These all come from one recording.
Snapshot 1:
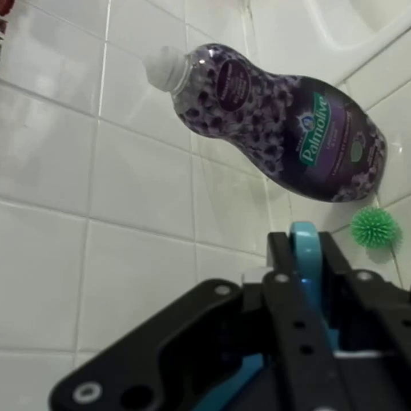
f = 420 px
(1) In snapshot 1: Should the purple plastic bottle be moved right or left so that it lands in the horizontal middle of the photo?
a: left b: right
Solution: a: left
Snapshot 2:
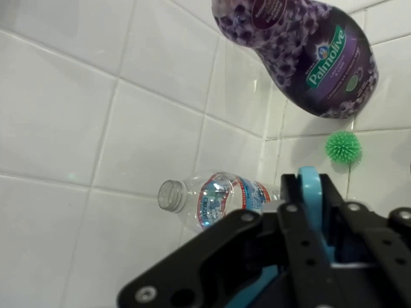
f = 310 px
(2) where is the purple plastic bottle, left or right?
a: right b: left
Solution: a: right
